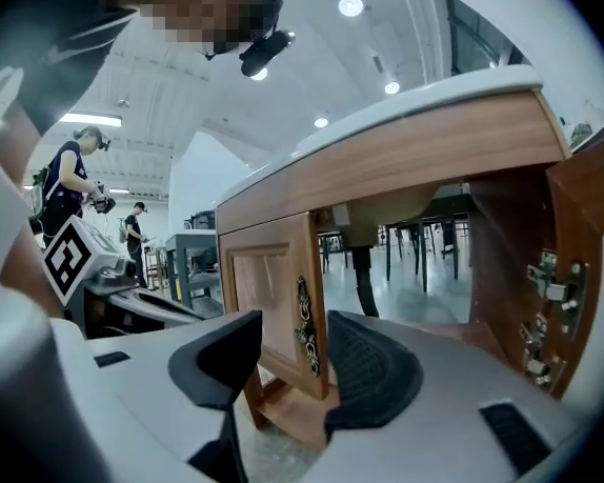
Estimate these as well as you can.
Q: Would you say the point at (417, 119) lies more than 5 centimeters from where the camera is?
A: Yes
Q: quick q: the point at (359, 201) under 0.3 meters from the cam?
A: Yes
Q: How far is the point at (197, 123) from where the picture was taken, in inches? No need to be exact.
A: Estimated at 72 inches.
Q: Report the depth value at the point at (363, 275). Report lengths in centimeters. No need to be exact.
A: Roughly 33 centimeters from the viewpoint.
